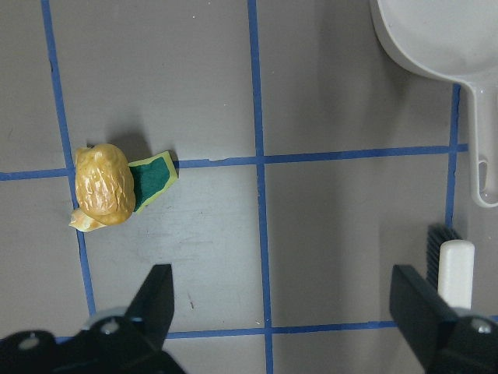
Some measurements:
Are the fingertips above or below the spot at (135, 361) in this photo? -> above
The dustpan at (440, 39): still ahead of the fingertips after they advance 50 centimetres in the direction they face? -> no
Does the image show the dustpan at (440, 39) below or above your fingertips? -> above
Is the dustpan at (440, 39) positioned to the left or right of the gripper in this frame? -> right
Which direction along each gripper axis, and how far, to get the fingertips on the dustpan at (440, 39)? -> 19.7 centimetres right, 15.1 centimetres up, 30.6 centimetres forward
